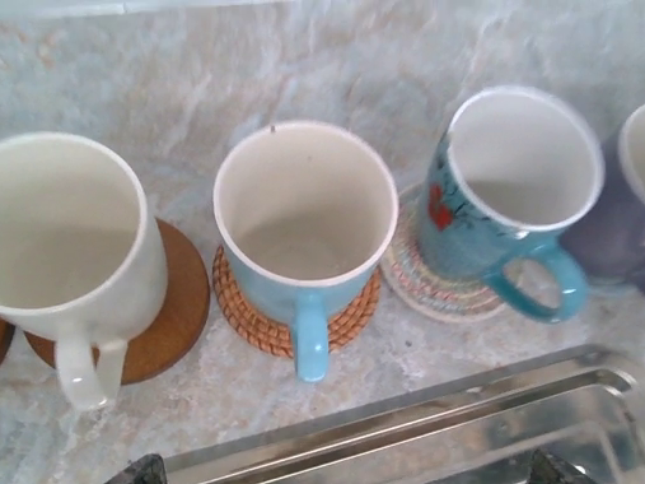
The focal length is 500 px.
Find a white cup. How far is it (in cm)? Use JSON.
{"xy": [55, 249], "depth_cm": 25.9}
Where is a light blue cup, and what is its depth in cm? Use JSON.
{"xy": [304, 228], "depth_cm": 31.8}
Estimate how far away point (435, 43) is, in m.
0.409
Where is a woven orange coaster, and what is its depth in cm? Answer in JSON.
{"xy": [350, 325], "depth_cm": 31.7}
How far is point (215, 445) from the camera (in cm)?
28.9
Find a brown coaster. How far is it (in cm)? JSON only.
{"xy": [178, 302], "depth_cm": 30.1}
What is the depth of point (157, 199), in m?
0.333
